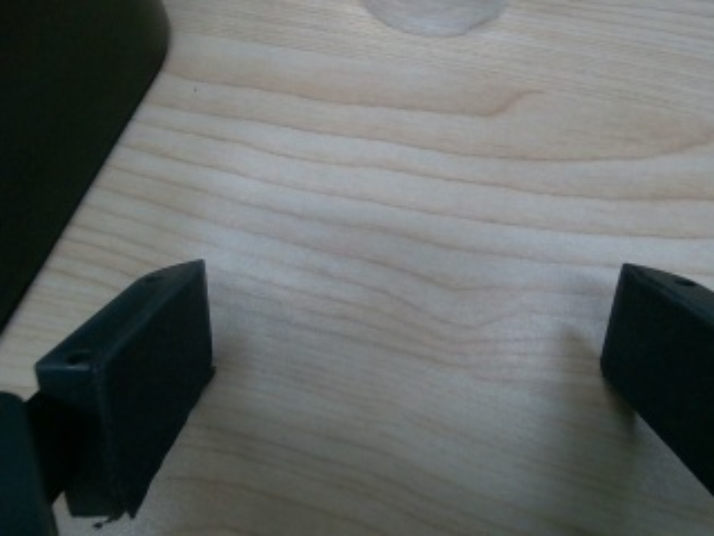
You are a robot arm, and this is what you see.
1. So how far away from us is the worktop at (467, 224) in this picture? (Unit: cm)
Its depth is about 11.5 cm.
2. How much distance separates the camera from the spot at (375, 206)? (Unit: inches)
Looks like 4.6 in.
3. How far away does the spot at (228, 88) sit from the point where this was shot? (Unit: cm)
13.7 cm or so.
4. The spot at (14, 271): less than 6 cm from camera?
No
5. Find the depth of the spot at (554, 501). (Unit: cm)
That's 8.7 cm.
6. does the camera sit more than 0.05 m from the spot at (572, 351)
Yes
